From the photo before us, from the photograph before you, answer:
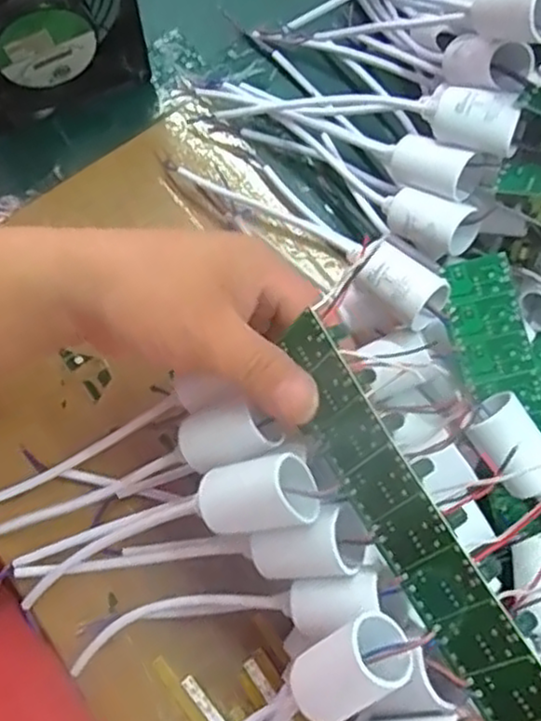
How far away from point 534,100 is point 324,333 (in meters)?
0.177

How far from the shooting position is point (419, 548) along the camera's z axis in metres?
0.263

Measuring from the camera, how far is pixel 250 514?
0.293m

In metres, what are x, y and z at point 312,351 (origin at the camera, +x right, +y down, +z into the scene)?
(0.017, -0.004, 0.282)

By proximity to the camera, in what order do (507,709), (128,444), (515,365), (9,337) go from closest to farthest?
(507,709)
(9,337)
(515,365)
(128,444)

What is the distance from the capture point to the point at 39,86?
1.395 ft

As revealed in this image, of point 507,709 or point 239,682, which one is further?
point 239,682

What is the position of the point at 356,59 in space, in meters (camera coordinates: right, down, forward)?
(0.057, -0.202, 0.455)

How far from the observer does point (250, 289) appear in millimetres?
292

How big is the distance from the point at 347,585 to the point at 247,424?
7.7cm

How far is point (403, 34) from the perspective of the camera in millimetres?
441

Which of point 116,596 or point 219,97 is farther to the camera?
point 219,97

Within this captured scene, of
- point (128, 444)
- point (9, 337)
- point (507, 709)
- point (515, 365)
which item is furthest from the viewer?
point (128, 444)

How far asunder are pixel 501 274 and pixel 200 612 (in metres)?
0.231

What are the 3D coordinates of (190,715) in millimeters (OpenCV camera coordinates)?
(-40, 178, 363)

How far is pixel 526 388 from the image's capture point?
0.354m

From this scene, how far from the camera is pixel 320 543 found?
29.0cm

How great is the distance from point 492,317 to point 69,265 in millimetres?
208

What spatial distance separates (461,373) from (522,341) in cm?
3.5

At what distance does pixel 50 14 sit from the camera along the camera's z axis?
37.5cm

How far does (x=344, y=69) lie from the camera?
47.0 cm

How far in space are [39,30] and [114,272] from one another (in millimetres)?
195

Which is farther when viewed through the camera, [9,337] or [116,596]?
[116,596]
